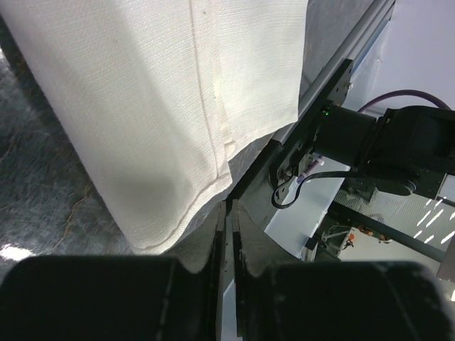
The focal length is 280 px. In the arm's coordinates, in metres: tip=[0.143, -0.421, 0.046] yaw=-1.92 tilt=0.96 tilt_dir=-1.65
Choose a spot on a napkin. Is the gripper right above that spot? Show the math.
Napkin: at (143, 106)
Spot straight below the gripper: (195, 189)
Gap right in the image ≈ -0.022 m
Gap up in the image ≈ 0.059 m
Image right, in the arm's axes = (cos(yaw), sin(yaw)) = (cos(-1.92), sin(-1.92)) = (-0.342, -0.940)
Image up, in the arm's axes = (-sin(yaw), cos(yaw)) = (0.940, -0.342)
Move = gap right × image right + gap up × image up = -0.022 × (-0.342, -0.940) + 0.059 × (0.940, -0.342) = (0.063, 0.001) m
Goal = tip + move = (0.143, -0.421) + (0.063, 0.001) = (0.206, -0.420) m
Length of the move = √(0.063² + 0.001²) = 0.063 m
Lined up (within 0.02 m)? 0.063 ≥ 0.02, so no
